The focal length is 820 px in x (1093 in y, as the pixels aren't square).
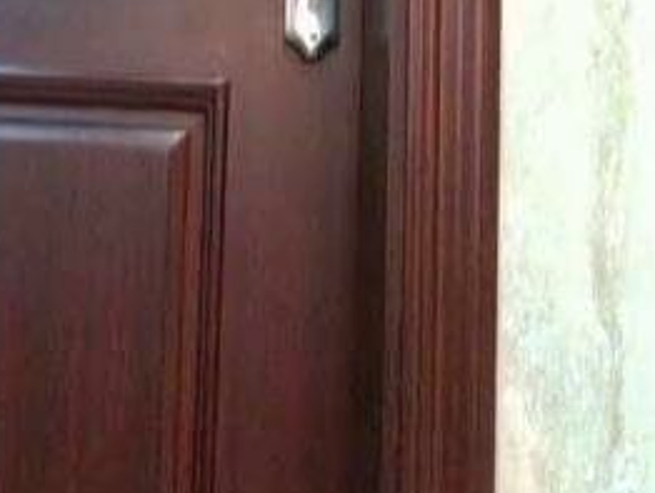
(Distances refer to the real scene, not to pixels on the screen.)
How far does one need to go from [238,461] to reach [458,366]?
0.191m

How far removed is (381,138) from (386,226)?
5.8 cm

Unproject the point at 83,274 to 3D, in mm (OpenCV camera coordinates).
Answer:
(-204, 17, 657)

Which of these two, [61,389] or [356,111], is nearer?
[61,389]

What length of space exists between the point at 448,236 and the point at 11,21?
383 millimetres

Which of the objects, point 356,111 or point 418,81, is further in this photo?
point 356,111

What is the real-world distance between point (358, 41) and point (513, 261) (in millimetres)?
198

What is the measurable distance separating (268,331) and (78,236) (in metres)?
0.169

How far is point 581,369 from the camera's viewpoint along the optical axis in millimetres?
621

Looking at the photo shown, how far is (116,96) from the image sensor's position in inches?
26.71

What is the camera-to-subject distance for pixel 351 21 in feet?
2.354

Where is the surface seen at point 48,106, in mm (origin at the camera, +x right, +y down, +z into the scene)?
(-236, -90, 667)

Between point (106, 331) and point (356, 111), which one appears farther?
point (356, 111)

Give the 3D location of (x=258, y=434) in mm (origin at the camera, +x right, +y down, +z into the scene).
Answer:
(-59, 116, 669)

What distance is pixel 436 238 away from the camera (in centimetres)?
59.9

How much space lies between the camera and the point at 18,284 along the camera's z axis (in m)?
0.646

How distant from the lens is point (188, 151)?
2.247 ft

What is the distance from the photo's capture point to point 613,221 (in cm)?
63.8

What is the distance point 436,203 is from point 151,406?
25.5cm

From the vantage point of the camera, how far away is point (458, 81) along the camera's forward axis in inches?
24.10

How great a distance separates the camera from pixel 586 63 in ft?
2.126
